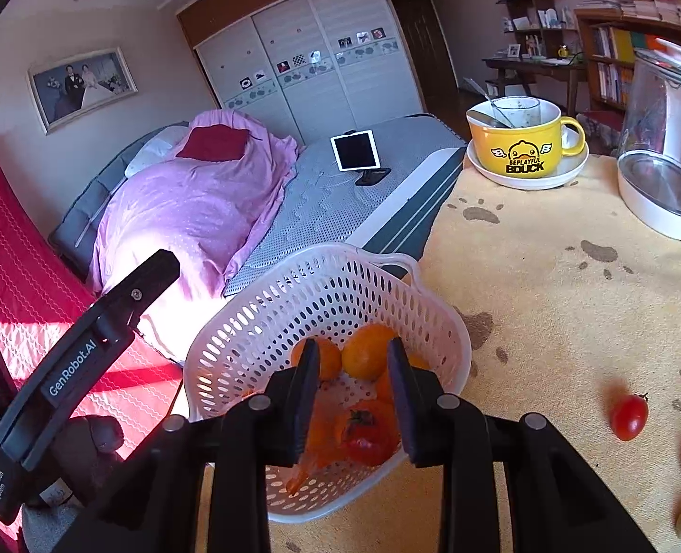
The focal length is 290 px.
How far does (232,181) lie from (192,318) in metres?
0.673

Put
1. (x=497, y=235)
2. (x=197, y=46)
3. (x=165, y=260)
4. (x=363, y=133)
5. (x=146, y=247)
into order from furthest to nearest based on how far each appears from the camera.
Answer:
(x=197, y=46) > (x=363, y=133) > (x=146, y=247) > (x=497, y=235) > (x=165, y=260)

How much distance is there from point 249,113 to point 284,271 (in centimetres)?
370.5

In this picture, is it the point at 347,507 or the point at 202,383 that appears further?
the point at 202,383

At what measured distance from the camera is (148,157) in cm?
153.3

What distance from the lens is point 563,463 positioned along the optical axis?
46 mm

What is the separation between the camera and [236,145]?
65.02 inches

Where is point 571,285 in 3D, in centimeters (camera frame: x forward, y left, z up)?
(18.8, -19.2, -0.8)

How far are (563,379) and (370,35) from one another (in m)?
3.582

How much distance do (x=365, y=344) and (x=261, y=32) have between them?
12.394ft

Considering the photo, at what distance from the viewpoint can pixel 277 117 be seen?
3171 millimetres

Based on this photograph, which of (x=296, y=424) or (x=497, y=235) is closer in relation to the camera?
(x=296, y=424)

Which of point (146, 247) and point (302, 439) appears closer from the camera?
point (302, 439)

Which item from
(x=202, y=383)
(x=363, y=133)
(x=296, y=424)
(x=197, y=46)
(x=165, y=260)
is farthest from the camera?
(x=197, y=46)

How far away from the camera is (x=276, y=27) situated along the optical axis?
2400mm

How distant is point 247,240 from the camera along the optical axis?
4.006 feet

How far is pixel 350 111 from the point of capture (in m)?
3.080

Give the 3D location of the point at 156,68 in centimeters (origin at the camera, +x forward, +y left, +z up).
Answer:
(196.5, 191.9, 210.1)

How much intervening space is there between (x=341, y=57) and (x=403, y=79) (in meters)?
0.766

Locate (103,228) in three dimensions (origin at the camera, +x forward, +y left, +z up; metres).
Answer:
(1.196, 1.306, 0.254)

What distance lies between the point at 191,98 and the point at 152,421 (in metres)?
3.196

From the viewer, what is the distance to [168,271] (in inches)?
5.17

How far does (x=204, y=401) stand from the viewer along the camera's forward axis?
0.579ft
